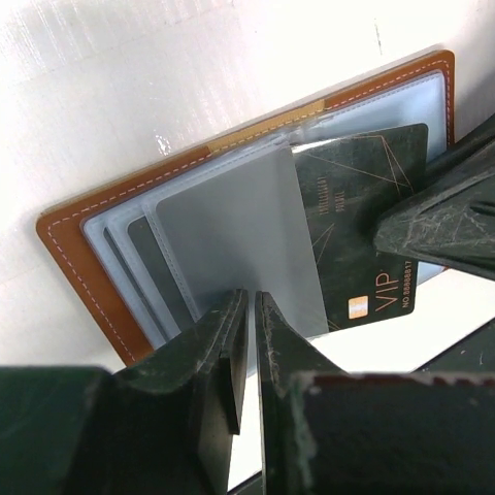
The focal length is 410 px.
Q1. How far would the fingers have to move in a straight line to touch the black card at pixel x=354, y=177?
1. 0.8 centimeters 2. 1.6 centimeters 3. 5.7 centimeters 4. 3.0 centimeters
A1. 3

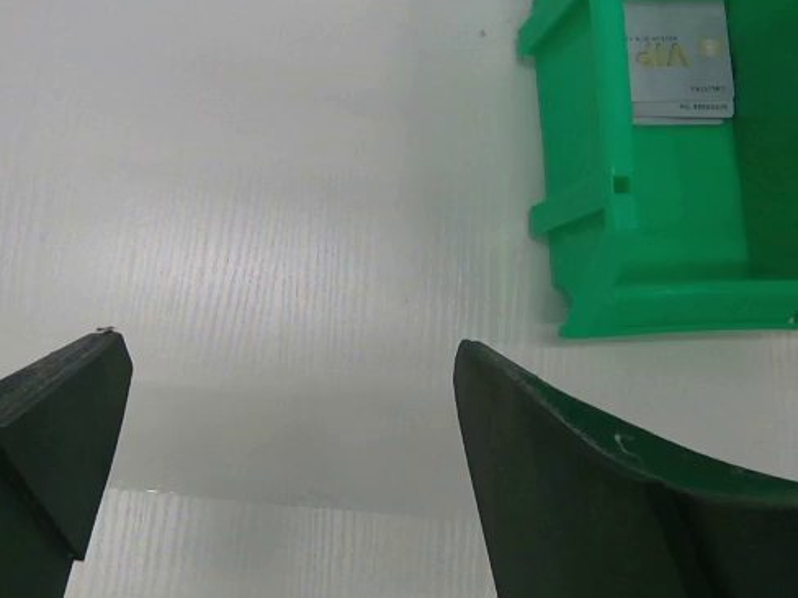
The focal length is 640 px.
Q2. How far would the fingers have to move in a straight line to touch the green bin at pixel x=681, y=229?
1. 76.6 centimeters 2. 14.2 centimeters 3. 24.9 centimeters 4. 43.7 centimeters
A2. 3

